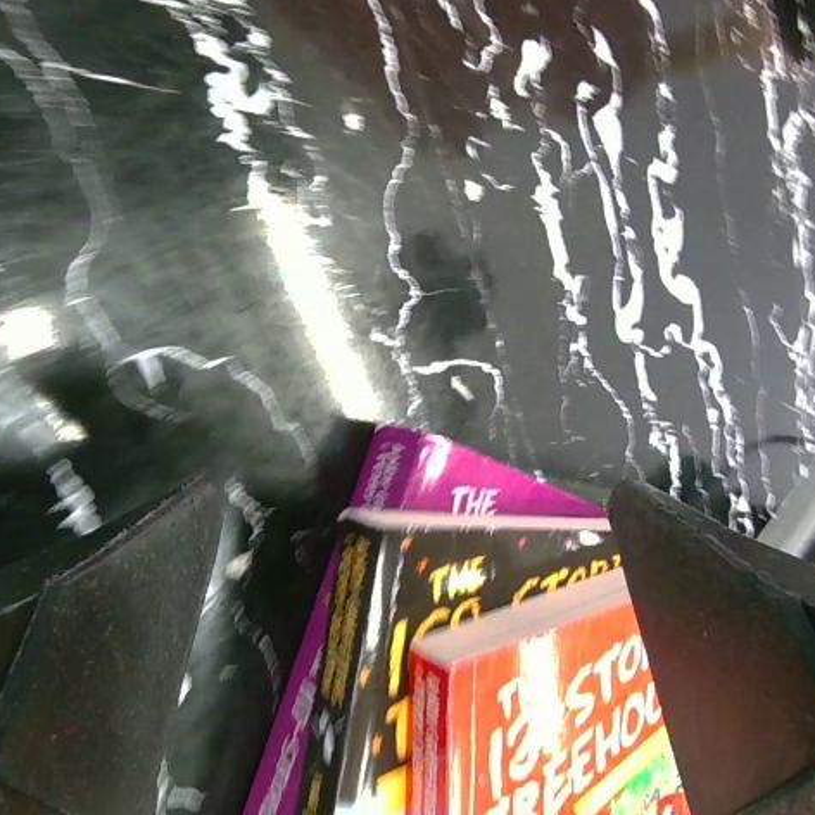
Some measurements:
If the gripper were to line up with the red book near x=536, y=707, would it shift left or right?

right

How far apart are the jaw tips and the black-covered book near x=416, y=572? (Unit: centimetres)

2.6 centimetres

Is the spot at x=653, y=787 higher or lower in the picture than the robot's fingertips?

lower

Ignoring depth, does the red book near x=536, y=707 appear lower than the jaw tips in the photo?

yes

